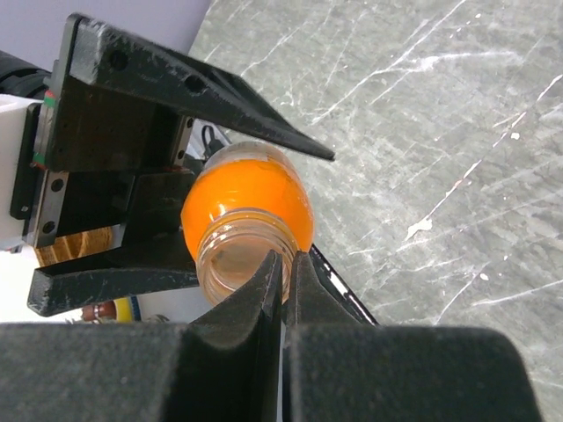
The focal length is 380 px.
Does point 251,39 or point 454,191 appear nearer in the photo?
point 454,191

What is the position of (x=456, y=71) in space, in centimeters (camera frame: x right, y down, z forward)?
(18.3, -14.5, 38.5)

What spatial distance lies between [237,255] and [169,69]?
8.0 centimetres

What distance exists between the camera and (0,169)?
5.58 inches

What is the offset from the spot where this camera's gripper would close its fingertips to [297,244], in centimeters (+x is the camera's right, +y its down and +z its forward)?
(0.4, -0.3, 1.6)

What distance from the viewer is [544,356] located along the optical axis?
0.344 meters

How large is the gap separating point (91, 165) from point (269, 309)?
4.70 inches

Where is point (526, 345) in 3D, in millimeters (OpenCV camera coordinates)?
(237, 131, 354)

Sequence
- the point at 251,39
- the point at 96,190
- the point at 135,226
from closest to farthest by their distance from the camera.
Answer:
1. the point at 96,190
2. the point at 135,226
3. the point at 251,39

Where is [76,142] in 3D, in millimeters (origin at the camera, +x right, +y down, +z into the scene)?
(-83, -28, 159)

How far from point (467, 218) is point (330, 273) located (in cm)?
18.9

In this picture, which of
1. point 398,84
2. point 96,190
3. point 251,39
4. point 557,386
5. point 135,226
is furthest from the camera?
point 251,39

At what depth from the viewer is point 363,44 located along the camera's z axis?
17.95 inches

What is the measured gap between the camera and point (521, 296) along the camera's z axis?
0.355 m

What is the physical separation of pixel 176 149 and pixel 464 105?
0.309 m

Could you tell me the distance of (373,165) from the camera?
1.491 feet

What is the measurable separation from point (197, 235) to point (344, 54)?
0.386 m

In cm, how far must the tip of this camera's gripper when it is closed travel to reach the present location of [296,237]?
1.8

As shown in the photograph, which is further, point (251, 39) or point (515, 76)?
point (251, 39)

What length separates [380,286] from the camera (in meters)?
0.456

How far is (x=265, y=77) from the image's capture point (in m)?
0.566

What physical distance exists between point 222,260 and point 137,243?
73 millimetres

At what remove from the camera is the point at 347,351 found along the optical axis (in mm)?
32

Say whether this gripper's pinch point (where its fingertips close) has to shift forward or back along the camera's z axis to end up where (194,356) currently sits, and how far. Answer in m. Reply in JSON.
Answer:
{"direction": "back", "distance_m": 0.109}

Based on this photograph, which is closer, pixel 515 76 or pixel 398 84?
pixel 515 76

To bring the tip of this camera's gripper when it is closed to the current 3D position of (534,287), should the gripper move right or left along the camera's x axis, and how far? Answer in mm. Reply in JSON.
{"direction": "right", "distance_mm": 237}

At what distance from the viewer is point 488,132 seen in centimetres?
36.8
